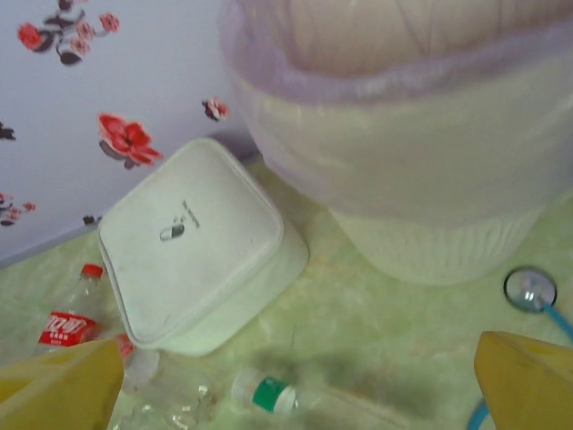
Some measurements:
Need the farther of the bin near [407, 178] and the stethoscope near [529, 289] from the camera.
The stethoscope
depth of the box near [193, 251]
[m]
Approximately 0.437 metres
Please tell me whether the spot at pixel [218, 370] or the green-capped bottle near [270, 394] is farther from the camera.
The spot at pixel [218, 370]
What's farther from the viewpoint: the spot at pixel [463, 210] or the spot at pixel [150, 335]?
The spot at pixel [150, 335]
depth of the spot at pixel [295, 409]
[m]
Approximately 0.386 metres
what depth is the spot at pixel [384, 56] at
[m]
Approximately 0.348 metres
depth from camera for the spot at pixel [276, 244]
[m]
Approximately 0.397 metres
